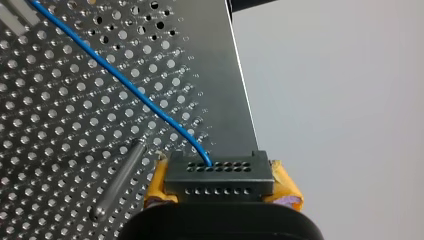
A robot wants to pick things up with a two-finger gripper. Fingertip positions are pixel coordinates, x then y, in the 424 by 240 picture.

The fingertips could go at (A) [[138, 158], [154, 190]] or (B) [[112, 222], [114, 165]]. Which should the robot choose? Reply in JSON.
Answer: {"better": "B", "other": "misses"}

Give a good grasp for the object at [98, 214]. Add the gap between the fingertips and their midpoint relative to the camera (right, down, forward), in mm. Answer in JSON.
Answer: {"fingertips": [[104, 224], [116, 163]], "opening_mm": 51, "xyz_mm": [-77, 49, 225]}

